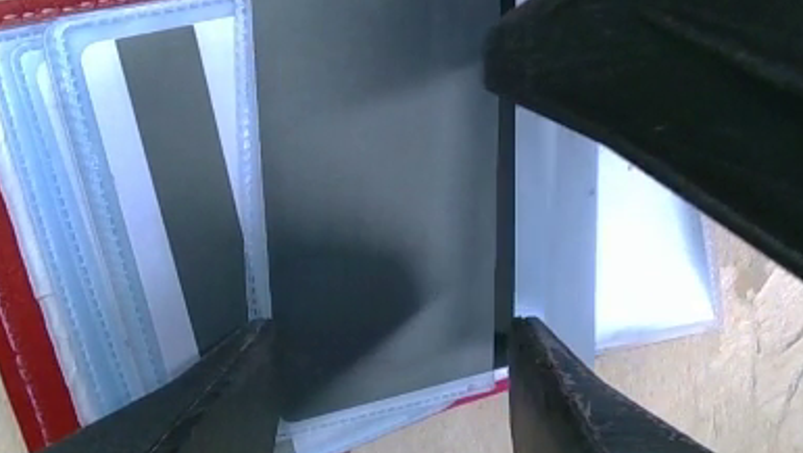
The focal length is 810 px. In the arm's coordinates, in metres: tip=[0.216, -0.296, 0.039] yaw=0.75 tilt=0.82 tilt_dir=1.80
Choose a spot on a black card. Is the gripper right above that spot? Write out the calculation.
Black card: pixel (380, 161)
Going straight down, the gripper lands at: (366, 318)
Gap right in the image ≈ 0.003 m
Gap up in the image ≈ 0.031 m
Image right, in the arm's axes = (cos(yaw), sin(yaw)) = (cos(0.75), sin(0.75)) = (0.732, 0.682)
Image up, in the arm's axes = (-sin(yaw), cos(yaw)) = (-0.682, 0.732)
Move = gap right × image right + gap up × image up = 0.003 × (0.732, 0.682) + 0.031 × (-0.682, 0.732) = (-0.019, 0.025) m
Goal = tip + move = (0.216, -0.296) + (-0.019, 0.025) = (0.197, -0.271) m
Distance to move = √((-0.019)² + 0.025²) = 0.031 m
Lined up (within 0.02 m)? 0.031 ≥ 0.02, so no
